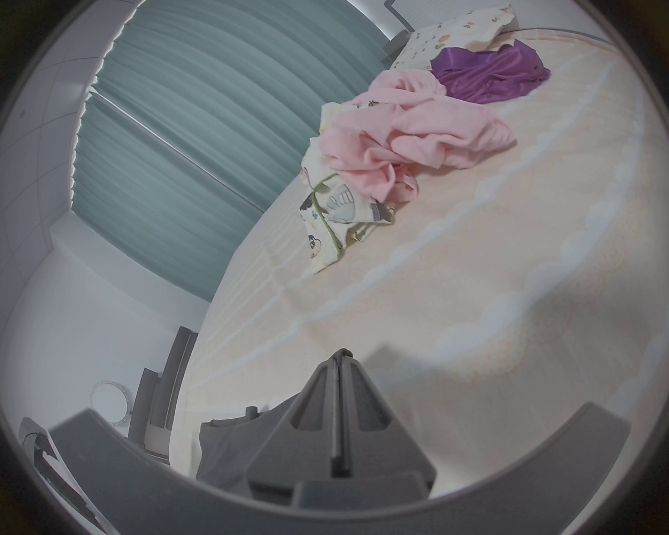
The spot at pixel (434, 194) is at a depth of 6 in.
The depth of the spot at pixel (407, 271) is 5 in.
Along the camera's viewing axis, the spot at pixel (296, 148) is 48 in out.
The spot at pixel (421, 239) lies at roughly 5 in from the camera.
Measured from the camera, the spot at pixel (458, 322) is 3 in away.
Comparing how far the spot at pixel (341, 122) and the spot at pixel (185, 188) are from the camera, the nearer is the spot at pixel (341, 122).
